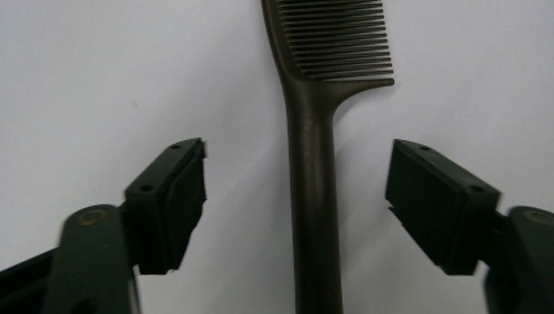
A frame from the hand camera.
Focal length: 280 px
Checking: how far is the handle located at <314, 196> from my camera right now?
(1) 38.3 cm
(2) 5.0 cm
(3) 9.9 cm
(4) 19.5 cm
3
From where this photo was taken, how far away is point <3, 229>?
(1) 6.5 cm
(2) 22.5 cm
(3) 14.9 cm
(4) 9.9 cm
3
what depth is point <229, 292> at
(1) 8.9 cm
(2) 13.3 cm
2
